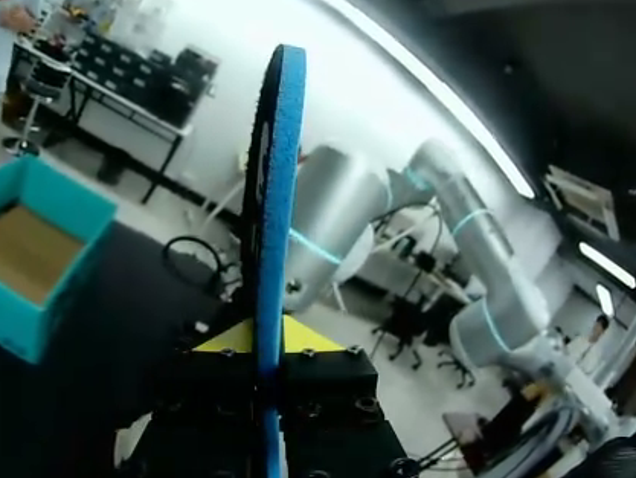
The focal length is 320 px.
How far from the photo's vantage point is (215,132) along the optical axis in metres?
2.886

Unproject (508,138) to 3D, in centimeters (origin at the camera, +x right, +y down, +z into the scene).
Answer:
(247.2, -116.2, 344.0)

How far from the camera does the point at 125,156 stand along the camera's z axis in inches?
107.82

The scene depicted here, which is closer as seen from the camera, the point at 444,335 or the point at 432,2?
the point at 432,2

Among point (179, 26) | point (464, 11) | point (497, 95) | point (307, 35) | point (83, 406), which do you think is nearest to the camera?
point (83, 406)

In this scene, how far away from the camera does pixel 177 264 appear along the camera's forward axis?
908mm

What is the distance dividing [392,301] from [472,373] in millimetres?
1689

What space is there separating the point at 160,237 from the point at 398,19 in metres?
2.965

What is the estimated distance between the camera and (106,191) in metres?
2.254

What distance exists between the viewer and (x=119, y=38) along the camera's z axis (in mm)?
1960

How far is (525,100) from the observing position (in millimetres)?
3211

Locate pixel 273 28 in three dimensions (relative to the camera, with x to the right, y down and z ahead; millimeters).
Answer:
(-373, -2004, 2589)

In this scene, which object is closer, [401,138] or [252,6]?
[252,6]

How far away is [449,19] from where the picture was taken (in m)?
2.582

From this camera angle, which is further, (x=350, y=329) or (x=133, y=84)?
(x=350, y=329)

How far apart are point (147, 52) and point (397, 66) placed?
2559 millimetres

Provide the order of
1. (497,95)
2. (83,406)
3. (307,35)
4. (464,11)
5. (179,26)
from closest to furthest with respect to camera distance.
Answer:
(83,406), (464,11), (179,26), (307,35), (497,95)

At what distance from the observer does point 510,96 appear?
10.404ft

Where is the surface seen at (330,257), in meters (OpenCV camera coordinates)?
(0.013, 0.019, 0.341)

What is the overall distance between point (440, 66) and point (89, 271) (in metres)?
3.395

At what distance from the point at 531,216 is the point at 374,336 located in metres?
3.385

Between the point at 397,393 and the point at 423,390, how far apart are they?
49.0cm

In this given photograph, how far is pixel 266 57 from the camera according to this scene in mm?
2695
